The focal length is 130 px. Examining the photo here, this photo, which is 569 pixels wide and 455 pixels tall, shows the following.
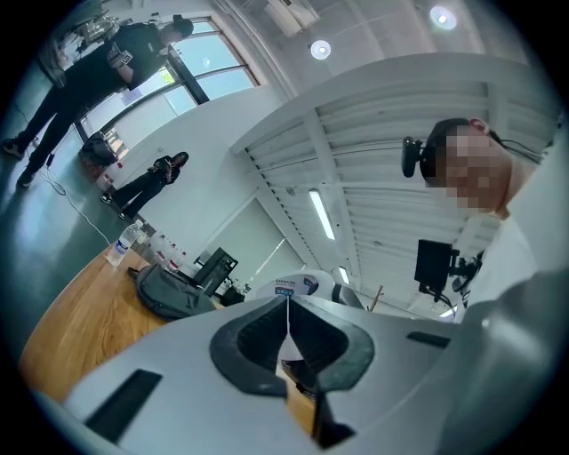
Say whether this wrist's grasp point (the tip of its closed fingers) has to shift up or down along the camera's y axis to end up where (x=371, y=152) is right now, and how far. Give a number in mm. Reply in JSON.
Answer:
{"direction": "up", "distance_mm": 1036}

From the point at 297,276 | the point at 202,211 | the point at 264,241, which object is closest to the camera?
the point at 297,276

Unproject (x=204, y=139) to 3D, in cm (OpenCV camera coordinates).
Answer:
(-170.2, -185.7, 222.6)

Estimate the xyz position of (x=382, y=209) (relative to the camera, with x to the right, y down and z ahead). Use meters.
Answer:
(1.596, -0.329, 1.940)

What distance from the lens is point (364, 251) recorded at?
3.121 meters

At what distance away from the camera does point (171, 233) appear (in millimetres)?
2179

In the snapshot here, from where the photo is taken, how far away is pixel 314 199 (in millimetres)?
2238

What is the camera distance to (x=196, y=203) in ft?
8.061

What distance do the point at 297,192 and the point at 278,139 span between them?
122.0 centimetres

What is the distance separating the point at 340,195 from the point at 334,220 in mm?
913

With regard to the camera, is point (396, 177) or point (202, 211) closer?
point (396, 177)

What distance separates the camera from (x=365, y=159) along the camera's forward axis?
1528 millimetres

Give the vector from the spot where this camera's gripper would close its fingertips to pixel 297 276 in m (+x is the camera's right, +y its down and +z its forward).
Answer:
(0.009, 0.022, 0.092)

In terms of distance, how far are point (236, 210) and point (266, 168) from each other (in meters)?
1.226

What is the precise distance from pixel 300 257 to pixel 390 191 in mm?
4123

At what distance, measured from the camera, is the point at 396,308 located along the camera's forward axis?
3335mm

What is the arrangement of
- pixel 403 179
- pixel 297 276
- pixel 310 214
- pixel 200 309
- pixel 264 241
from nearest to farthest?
pixel 297 276
pixel 200 309
pixel 403 179
pixel 310 214
pixel 264 241

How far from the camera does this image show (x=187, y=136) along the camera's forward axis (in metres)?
1.969

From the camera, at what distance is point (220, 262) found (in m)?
2.539

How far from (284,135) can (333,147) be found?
856 millimetres

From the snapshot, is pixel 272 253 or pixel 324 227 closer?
pixel 324 227

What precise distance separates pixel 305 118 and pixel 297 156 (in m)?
0.806

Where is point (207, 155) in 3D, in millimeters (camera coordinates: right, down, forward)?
(-1659, -1535, 2363)

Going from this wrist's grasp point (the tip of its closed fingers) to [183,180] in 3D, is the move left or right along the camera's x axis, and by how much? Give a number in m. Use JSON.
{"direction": "left", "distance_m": 2.034}

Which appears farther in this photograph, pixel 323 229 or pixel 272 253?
pixel 272 253

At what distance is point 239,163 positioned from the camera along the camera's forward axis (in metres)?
2.881

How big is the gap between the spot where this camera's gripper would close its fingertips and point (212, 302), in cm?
92.0
